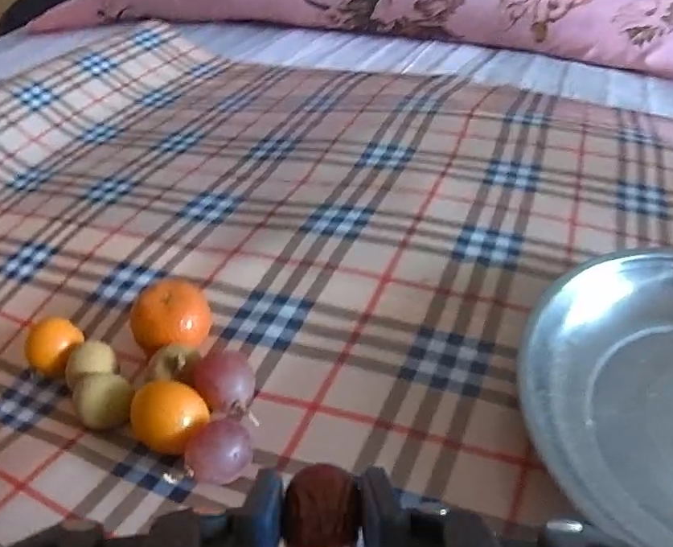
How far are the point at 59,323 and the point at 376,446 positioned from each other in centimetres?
17.7

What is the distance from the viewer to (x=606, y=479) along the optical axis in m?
0.23

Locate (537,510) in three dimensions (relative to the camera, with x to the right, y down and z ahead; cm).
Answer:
(8.1, 9.3, 21.8)

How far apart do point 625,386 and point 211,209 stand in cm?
30.1

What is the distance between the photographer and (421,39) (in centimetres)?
79.0

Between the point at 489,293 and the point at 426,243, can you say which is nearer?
the point at 489,293

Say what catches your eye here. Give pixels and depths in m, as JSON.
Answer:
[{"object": "bed", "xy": [329, 199], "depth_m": 0.421}, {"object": "dark red date", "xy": [321, 516], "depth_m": 0.119}]

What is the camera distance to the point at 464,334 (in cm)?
30.5

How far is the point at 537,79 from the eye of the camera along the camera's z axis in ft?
2.15

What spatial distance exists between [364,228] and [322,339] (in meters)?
0.10

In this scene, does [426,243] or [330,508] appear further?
[426,243]

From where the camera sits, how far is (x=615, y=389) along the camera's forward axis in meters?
0.27

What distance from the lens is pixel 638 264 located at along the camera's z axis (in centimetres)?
30.1

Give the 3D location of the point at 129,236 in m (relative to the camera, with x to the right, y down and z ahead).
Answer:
(-0.144, -0.028, 0.404)

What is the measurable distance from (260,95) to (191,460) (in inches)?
18.65

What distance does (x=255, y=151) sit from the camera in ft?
1.66

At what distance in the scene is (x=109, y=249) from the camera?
0.39m

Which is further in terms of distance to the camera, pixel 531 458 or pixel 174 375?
pixel 174 375
